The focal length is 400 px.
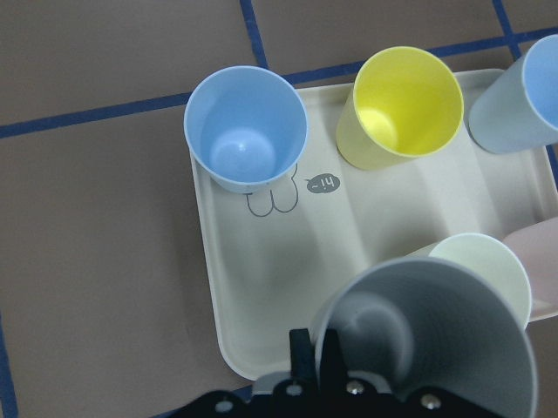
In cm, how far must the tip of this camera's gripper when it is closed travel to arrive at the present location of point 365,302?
6.4

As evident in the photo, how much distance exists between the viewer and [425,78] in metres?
0.29

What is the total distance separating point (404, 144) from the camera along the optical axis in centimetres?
33.0

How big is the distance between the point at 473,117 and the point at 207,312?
27.6cm

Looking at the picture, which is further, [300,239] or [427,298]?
[300,239]

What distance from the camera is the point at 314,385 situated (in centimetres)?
11.8

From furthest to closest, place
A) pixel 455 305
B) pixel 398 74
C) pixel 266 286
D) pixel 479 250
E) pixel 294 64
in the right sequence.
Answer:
pixel 294 64, pixel 266 286, pixel 398 74, pixel 479 250, pixel 455 305

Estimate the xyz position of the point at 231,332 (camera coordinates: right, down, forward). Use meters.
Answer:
(-0.038, 0.093, 0.307)

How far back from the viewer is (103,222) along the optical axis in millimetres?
308

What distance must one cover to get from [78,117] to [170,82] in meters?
0.08

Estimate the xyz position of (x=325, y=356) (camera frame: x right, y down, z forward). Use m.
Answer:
(0.015, 0.049, 0.135)

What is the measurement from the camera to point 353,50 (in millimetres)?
359

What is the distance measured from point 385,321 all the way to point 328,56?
0.24 metres

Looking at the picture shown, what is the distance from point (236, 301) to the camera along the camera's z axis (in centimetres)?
31.1

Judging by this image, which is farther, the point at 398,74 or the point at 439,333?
the point at 398,74

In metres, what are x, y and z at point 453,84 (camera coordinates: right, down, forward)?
(0.116, -0.085, 0.272)

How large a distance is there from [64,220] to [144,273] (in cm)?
7.2

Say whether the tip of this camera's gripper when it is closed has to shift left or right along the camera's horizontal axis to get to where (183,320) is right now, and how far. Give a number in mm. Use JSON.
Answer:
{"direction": "left", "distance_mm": 86}

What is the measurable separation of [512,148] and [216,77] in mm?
246

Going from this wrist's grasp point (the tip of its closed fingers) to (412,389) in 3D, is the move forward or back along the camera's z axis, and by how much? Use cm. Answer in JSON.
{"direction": "forward", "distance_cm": 4.2}

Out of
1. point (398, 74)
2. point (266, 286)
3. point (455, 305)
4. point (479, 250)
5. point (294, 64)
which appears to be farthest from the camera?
point (294, 64)

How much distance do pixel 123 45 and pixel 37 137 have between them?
100 millimetres

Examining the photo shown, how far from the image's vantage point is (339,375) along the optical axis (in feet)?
0.40

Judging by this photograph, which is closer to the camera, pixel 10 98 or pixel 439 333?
pixel 439 333

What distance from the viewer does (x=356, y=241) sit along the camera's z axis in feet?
1.09

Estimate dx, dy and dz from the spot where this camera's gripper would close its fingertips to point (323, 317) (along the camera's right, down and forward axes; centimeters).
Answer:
(0.3, -1.8, -1.2)

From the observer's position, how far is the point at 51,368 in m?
0.29
